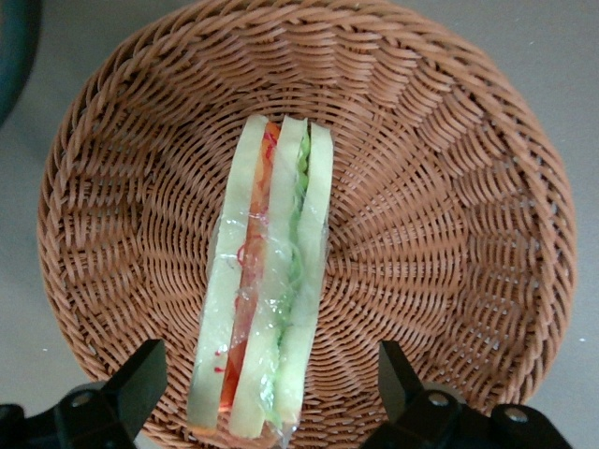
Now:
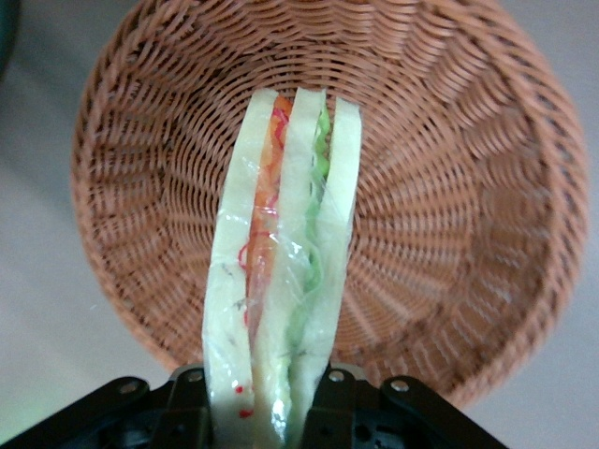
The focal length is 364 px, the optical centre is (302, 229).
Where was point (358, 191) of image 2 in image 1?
[349, 234]
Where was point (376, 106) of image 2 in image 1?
[370, 151]
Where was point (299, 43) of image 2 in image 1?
[295, 85]
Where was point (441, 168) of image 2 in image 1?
[431, 215]
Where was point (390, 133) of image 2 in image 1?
[383, 178]
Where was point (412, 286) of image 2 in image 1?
[399, 333]
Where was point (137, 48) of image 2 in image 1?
[128, 78]
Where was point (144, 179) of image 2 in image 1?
[120, 212]
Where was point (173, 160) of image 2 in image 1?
[154, 194]
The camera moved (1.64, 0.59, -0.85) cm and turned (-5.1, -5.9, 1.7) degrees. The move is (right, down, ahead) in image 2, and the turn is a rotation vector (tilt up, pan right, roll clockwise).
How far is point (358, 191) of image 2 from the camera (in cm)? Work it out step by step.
Same point in image 1: (349, 234)
Lens distortion: small
Without the rotation = (349, 234) rotated by (5.1, 5.9, -1.7) degrees = (388, 199)
Disparity in x = 388 - 358 = 30 px
Pixels from centre = 388 - 302 = 86 px
Depth = (focal length * move right - pixels from centre * move ahead) / disparity = (364 * 1.64 - 86 * (-0.85)) / 30 = (596.96 - (-73.1)) / 30 = 670.06 / 30 = 22.3 cm
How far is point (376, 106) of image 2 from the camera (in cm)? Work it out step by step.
Same point in image 1: (370, 151)
Lens distortion: small
Without the rotation = (370, 151) rotated by (5.1, 5.9, -1.7) degrees = (409, 111)
Disparity in x = 409 - 376 = 33 px
Pixels from centre = 409 - 302 = 107 px
Depth = (focal length * move right - pixels from centre * move ahead) / disparity = (364 * 1.64 - 107 * (-0.85)) / 33 = (596.96 - (-90.95)) / 33 = 687.91 / 33 = 20.8 cm
